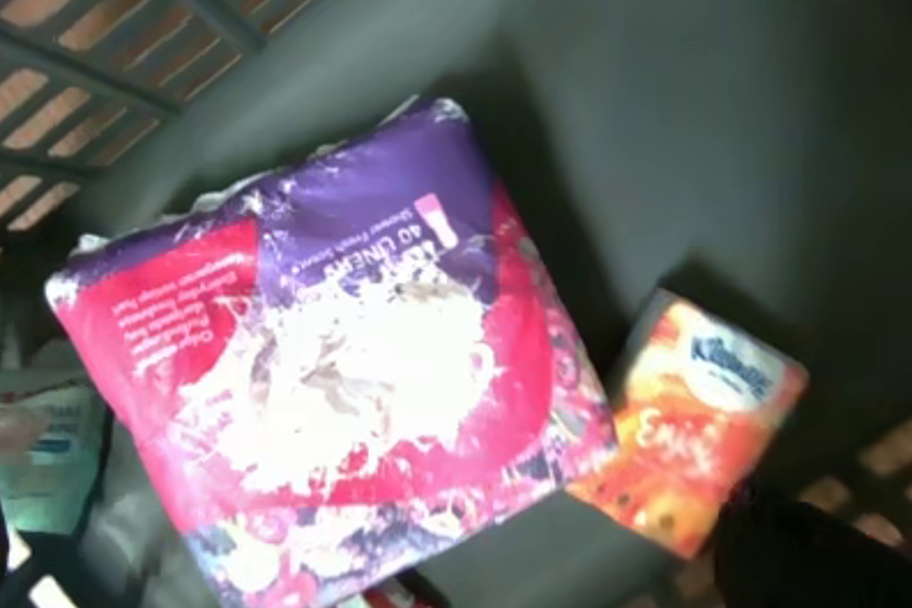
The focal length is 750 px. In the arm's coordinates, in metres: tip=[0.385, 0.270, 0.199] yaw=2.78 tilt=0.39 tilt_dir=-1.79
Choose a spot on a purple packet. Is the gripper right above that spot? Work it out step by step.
Purple packet: at (351, 346)
Where the gripper would land: (376, 345)
Error right in the picture ~ -0.007 m
Error up in the picture ~ -0.001 m
Picture right, in the arm's axes = (cos(yaw), sin(yaw)) = (cos(2.78), sin(2.78)) = (-0.935, 0.354)
Picture up, in the arm's axes = (-sin(yaw), cos(yaw)) = (-0.354, -0.935)
Move = error right * picture right + error up * picture up = -0.007 * (-0.935, 0.354) + (-0.001) * (-0.354, -0.935) = (0.007, -0.002) m
New position = tip + move = (0.385, 0.270) + (0.007, -0.002) = (0.392, 0.268) m
Distance to move = sqrt(0.007**2 + (-0.002)**2) = 0.007 m
Lined up (within 0.02 m)? 0.007 < 0.02, so yes
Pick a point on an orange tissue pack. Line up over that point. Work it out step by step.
Orange tissue pack: at (689, 422)
Where the gripper would land: (376, 345)
Error right in the picture ~ 0.099 m
Error up in the picture ~ -0.030 m
Picture right, in the arm's axes = (cos(yaw), sin(yaw)) = (cos(2.78), sin(2.78)) = (-0.935, 0.354)
Picture up, in the arm's axes = (-sin(yaw), cos(yaw)) = (-0.354, -0.935)
Move = error right * picture right + error up * picture up = 0.099 * (-0.935, 0.354) + (-0.030) * (-0.354, -0.935) = (-0.082, 0.063) m
New position = tip + move = (0.385, 0.270) + (-0.082, 0.063) = (0.303, 0.333) m
Distance to move = sqrt((-0.082)**2 + 0.063**2) = 0.103 m
Lined up already (within 0.02 m)? 0.103 >= 0.02, so no
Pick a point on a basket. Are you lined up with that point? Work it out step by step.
Basket: at (811, 70)
Where the gripper would land: (376, 345)
Error right in the picture ~ 0.140 m
Error up in the picture ~ 0.084 m
Picture right, in the arm's axes = (cos(yaw), sin(yaw)) = (cos(2.78), sin(2.78)) = (-0.935, 0.354)
Picture up, in the arm's axes = (-sin(yaw), cos(yaw)) = (-0.354, -0.935)
Move = error right * picture right + error up * picture up = 0.140 * (-0.935, 0.354) + 0.084 * (-0.354, -0.935) = (-0.161, -0.029) m
New position = tip + move = (0.385, 0.270) + (-0.161, -0.029) = (0.224, 0.241) m
Distance to move = sqrt((-0.161)**2 + (-0.029)**2) = 0.164 m
Lined up (within 0.02 m)? 0.164 >= 0.02, so no
